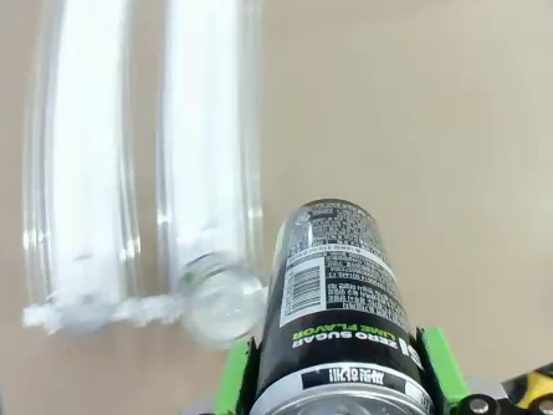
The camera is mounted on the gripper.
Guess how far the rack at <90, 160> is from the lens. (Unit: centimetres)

40.2cm.

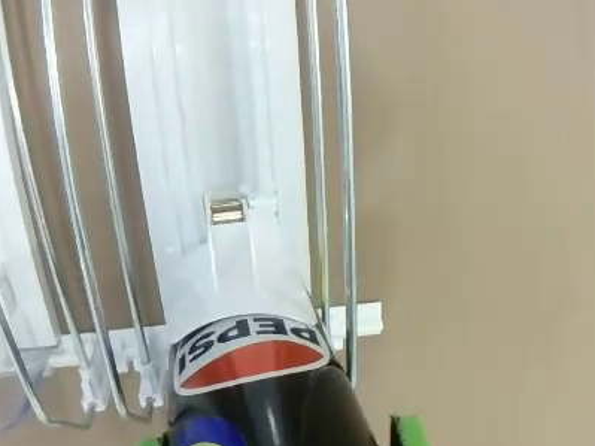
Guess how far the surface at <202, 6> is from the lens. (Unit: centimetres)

18.9cm.

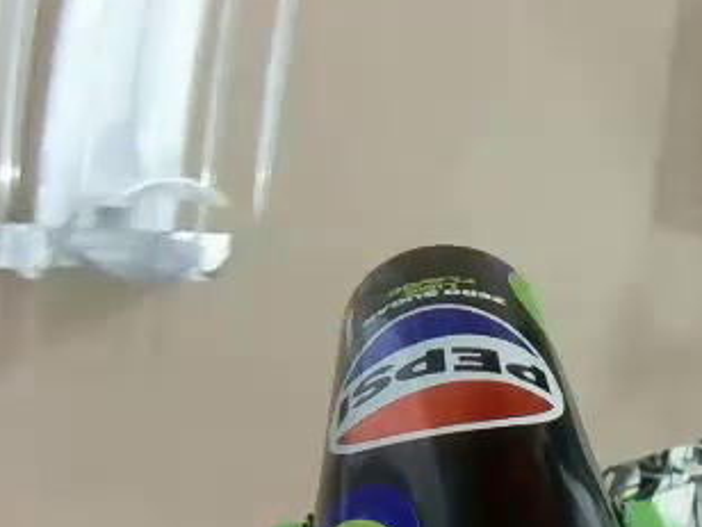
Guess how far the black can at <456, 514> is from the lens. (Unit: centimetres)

10.5cm.

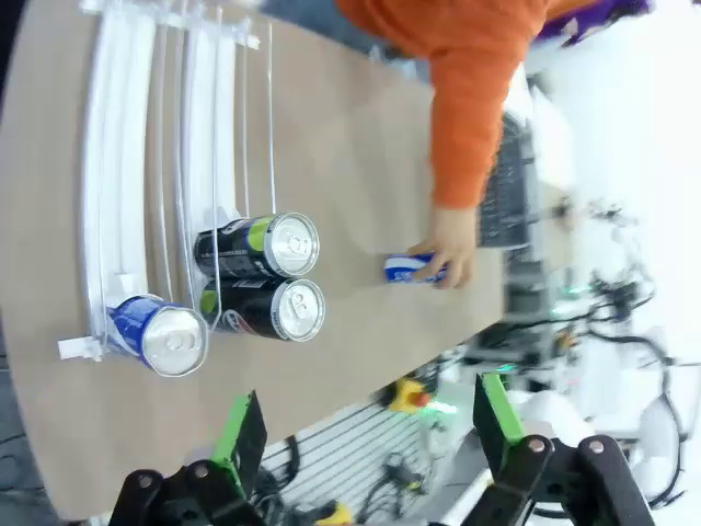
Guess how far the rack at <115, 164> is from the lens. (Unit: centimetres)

34.1cm.

